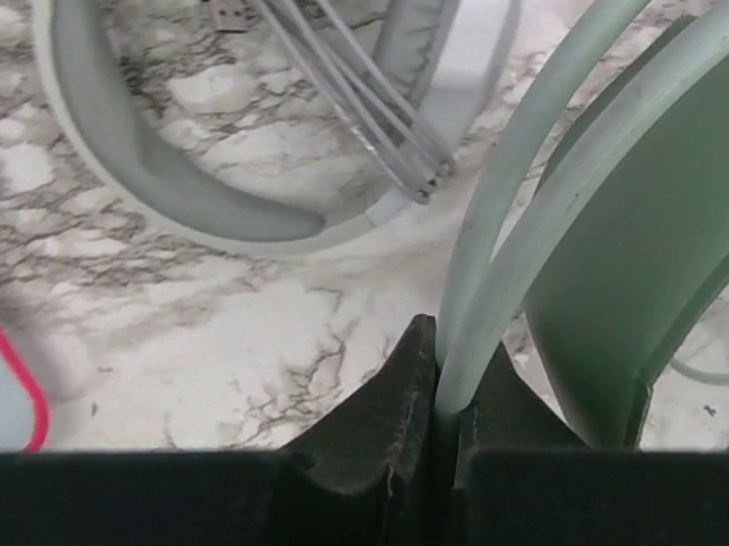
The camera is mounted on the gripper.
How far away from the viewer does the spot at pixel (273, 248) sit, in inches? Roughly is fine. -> 13 in.
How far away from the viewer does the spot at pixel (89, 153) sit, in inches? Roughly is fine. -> 12 in.
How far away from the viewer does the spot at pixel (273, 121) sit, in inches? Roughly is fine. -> 14 in.
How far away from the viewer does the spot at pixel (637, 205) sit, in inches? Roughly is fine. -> 4 in.
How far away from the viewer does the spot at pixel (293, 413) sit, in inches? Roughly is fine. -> 15 in.
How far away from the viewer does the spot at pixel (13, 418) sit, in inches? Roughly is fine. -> 13 in.
